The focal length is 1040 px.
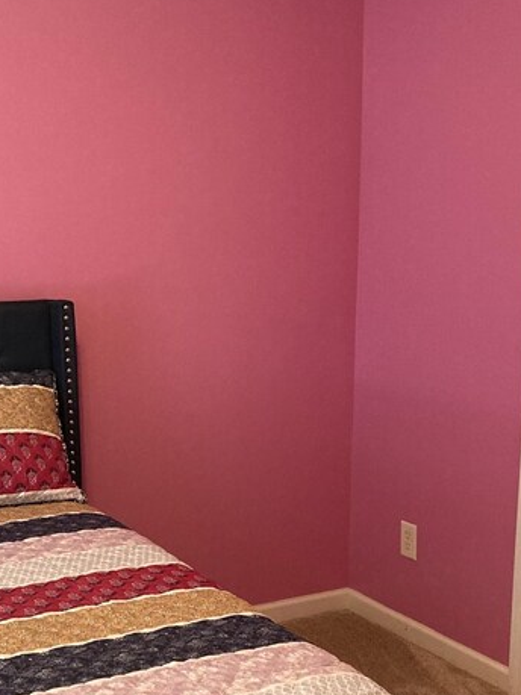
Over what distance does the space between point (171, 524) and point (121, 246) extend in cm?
96

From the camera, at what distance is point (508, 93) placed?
125 inches

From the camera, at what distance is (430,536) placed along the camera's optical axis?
3.54m

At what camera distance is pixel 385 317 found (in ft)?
12.2

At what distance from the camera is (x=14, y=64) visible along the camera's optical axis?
3103mm

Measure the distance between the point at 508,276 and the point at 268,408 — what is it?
37.6 inches

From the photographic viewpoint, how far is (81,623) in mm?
1932

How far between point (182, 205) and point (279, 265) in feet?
1.40

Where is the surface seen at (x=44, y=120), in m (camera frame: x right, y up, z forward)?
(-0.66, 0.69, 3.17)

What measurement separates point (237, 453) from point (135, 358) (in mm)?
527

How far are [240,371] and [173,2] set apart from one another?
1.21m

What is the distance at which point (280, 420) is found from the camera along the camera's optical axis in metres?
3.72

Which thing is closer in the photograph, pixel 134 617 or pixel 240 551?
pixel 134 617

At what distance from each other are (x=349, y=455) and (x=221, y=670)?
219 centimetres

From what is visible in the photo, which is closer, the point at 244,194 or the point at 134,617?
the point at 134,617

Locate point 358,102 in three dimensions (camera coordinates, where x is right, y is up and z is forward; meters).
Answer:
(0.34, 0.85, 3.76)

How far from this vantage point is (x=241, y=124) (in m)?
3.51

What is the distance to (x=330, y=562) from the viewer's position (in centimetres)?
389

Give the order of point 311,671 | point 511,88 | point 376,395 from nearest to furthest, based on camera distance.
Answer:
point 311,671
point 511,88
point 376,395

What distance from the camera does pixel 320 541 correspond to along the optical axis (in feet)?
12.6

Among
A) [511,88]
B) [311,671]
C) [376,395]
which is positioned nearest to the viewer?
[311,671]

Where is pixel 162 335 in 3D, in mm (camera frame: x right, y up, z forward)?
(-325, 39, 3444)
